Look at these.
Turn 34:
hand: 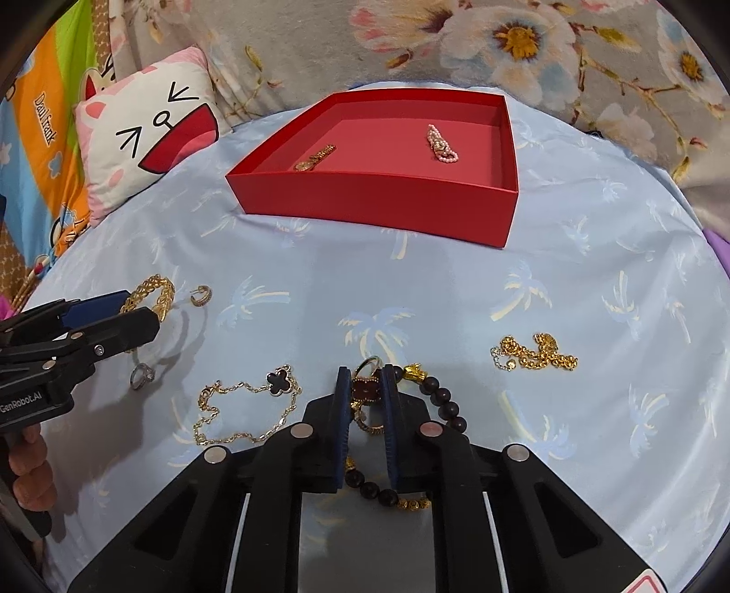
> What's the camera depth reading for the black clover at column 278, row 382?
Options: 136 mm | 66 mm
136 mm
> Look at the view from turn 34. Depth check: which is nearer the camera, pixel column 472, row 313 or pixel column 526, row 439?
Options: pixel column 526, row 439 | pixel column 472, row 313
pixel column 526, row 439
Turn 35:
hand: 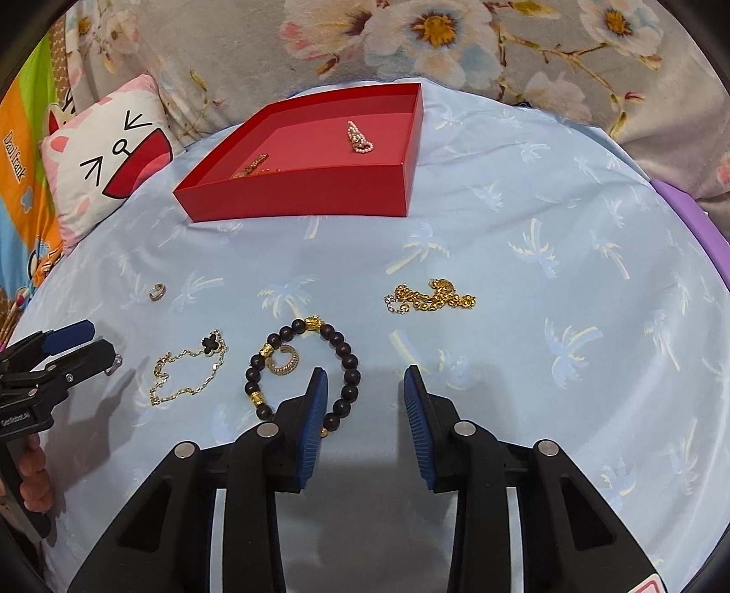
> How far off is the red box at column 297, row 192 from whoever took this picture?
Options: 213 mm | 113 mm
213 mm
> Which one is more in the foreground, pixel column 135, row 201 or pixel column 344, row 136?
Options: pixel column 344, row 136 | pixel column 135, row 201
pixel column 344, row 136
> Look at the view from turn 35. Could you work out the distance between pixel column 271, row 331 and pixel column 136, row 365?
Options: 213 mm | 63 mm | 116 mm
116 mm
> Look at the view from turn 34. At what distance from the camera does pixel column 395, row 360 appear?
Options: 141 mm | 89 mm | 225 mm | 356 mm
141 mm
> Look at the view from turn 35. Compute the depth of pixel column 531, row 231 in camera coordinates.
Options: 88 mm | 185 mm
185 mm
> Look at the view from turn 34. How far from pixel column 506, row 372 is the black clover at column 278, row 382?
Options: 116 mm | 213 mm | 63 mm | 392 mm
116 mm
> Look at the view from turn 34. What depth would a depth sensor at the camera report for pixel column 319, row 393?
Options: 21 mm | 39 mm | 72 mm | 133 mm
133 mm
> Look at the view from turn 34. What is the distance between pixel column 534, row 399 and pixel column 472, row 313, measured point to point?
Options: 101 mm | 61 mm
61 mm
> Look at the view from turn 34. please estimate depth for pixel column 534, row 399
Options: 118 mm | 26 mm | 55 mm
118 mm
